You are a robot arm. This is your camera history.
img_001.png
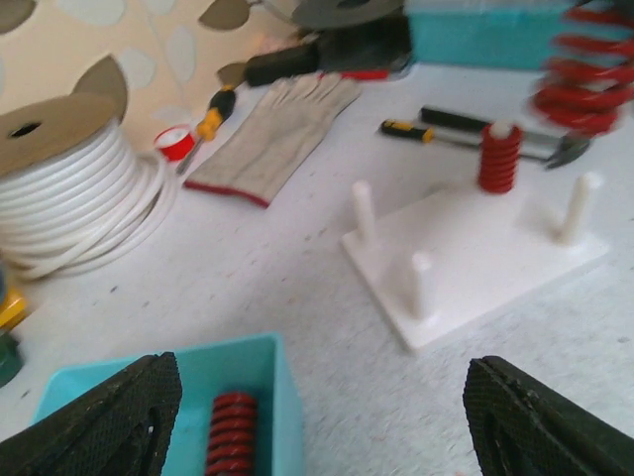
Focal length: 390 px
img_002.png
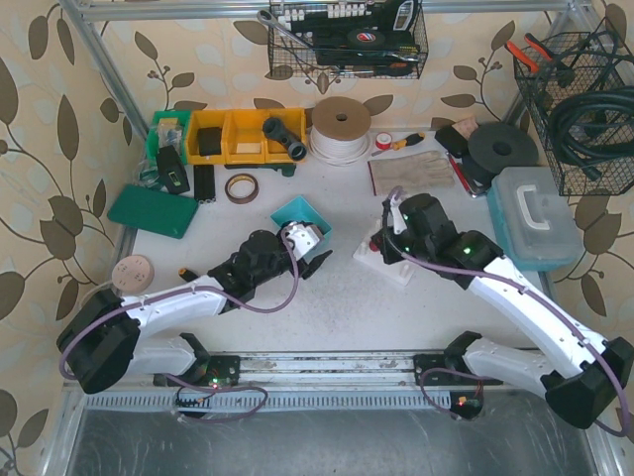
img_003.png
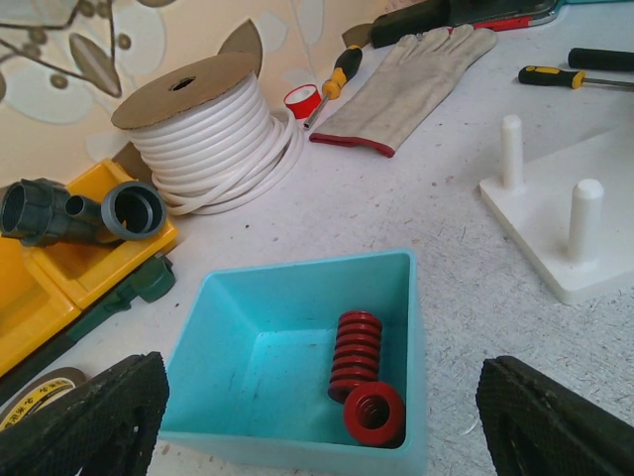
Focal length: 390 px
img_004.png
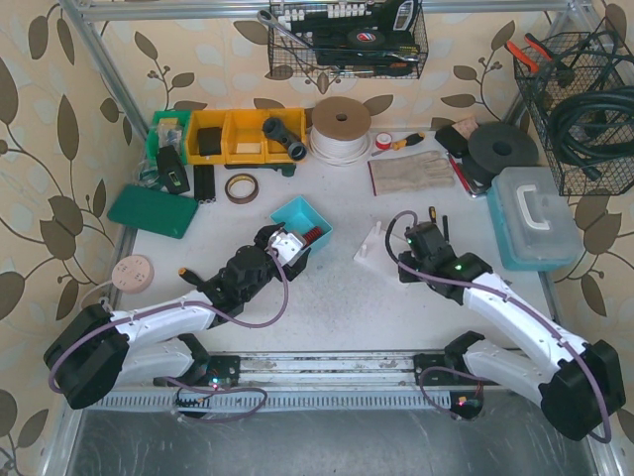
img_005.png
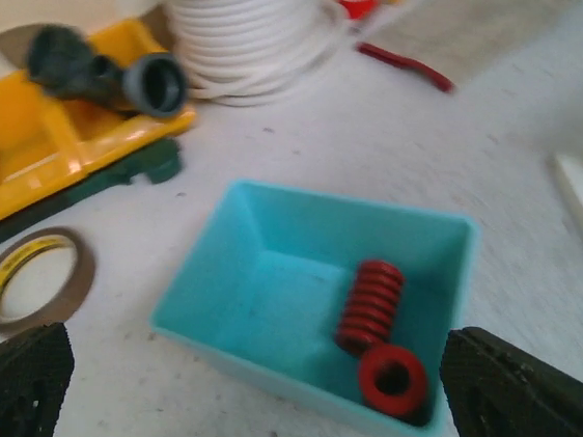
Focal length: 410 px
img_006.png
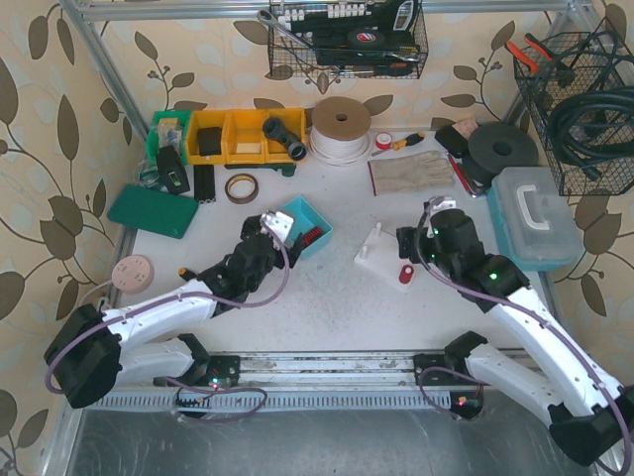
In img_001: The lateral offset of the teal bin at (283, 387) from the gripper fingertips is 0.023 m to the left.
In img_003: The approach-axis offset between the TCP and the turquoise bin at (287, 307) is 0.155 m.
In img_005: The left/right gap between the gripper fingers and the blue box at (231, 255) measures 0.019 m to the left.
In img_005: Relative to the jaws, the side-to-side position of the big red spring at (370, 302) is 0.062 m to the right.
